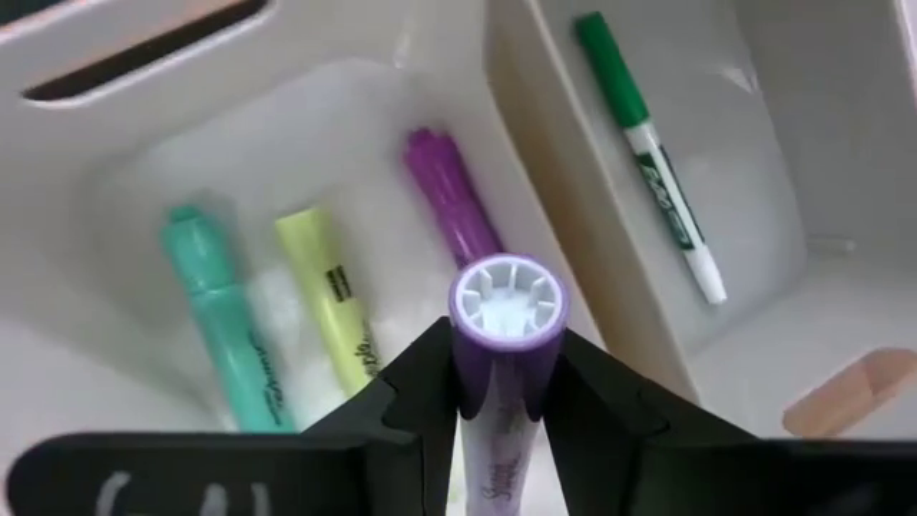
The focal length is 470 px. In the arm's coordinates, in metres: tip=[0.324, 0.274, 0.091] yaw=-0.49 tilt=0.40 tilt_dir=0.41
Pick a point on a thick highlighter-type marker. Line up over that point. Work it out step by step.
Thick highlighter-type marker: at (507, 373)
Going straight down, the gripper lands at: (440, 304)
Offset right in the image ~ -0.012 m (as if seen from straight overhead; perspective puts the point's pixel right of the landing spot)
Offset up in the image ~ 0.003 m
Image right, in the arm's axes = (cos(yaw), sin(yaw)) = (cos(-0.49), sin(-0.49)) = (0.882, -0.471)
Image up, in the arm's axes = (-sin(yaw), cos(yaw)) = (0.471, 0.882)
Move = offset right * image right + offset up * image up = -0.012 * (0.882, -0.471) + 0.003 * (0.471, 0.882) = (-0.009, 0.008) m
New position = tip + move = (0.324, 0.274) + (-0.009, 0.008) = (0.315, 0.282) m
Length of the move = sqrt((-0.009)**2 + 0.008**2) = 0.012 m
Lined up to begin with (within 0.02 m)? 0.012 < 0.02, so yes
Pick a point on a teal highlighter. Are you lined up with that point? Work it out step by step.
Teal highlighter: at (222, 323)
Going straight down, the gripper lands at: (440, 304)
Offset right in the image ~ -0.076 m
Offset up in the image ~ -0.003 m
Image right, in the arm's axes = (cos(yaw), sin(yaw)) = (cos(-0.49), sin(-0.49)) = (0.882, -0.471)
Image up, in the arm's axes = (-sin(yaw), cos(yaw)) = (0.471, 0.882)
Move = offset right * image right + offset up * image up = -0.076 * (0.882, -0.471) + (-0.003) * (0.471, 0.882) = (-0.068, 0.033) m
New position = tip + move = (0.324, 0.274) + (-0.068, 0.033) = (0.256, 0.307) m
Length of the move = sqrt((-0.068)**2 + 0.033**2) = 0.076 m
Lined up (within 0.02 m)? 0.076 >= 0.02, so no
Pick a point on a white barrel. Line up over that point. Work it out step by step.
White barrel: at (651, 151)
Going straight down, the gripper lands at: (440, 304)
Offset right in the image ~ 0.084 m
Offset up in the image ~ 0.061 m
Image right, in the arm's axes = (cos(yaw), sin(yaw)) = (cos(-0.49), sin(-0.49)) = (0.882, -0.471)
Image up, in the arm's axes = (-sin(yaw), cos(yaw)) = (0.471, 0.882)
Move = offset right * image right + offset up * image up = 0.084 * (0.882, -0.471) + 0.061 * (0.471, 0.882) = (0.103, 0.014) m
New position = tip + move = (0.324, 0.274) + (0.103, 0.014) = (0.427, 0.288) m
Length of the move = sqrt(0.103**2 + 0.014**2) = 0.104 m
Lined up to begin with (within 0.02 m)? 0.104 >= 0.02, so no
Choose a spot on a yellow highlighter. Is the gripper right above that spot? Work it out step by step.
Yellow highlighter: at (325, 294)
Going straight down, the gripper lands at: (440, 304)
Offset right in the image ~ -0.043 m
Offset up in the image ~ 0.006 m
Image right, in the arm's axes = (cos(yaw), sin(yaw)) = (cos(-0.49), sin(-0.49)) = (0.882, -0.471)
Image up, in the arm's axes = (-sin(yaw), cos(yaw)) = (0.471, 0.882)
Move = offset right * image right + offset up * image up = -0.043 * (0.882, -0.471) + 0.006 * (0.471, 0.882) = (-0.035, 0.026) m
New position = tip + move = (0.324, 0.274) + (-0.035, 0.026) = (0.289, 0.300) m
Length of the move = sqrt((-0.035)**2 + 0.026**2) = 0.044 m
Lined up (within 0.02 m)? 0.044 >= 0.02, so no
